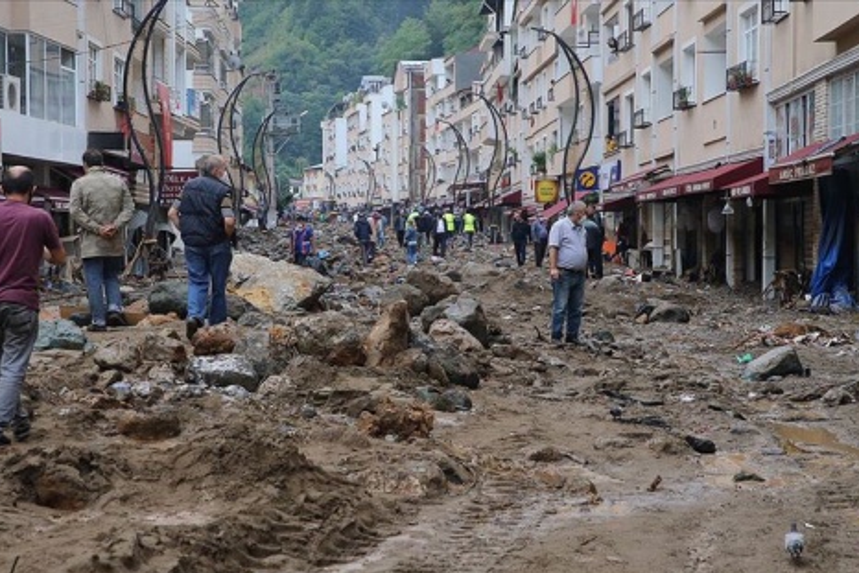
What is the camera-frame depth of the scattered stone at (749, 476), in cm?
750.4
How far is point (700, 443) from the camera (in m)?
8.586
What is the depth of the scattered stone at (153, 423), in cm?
757.8
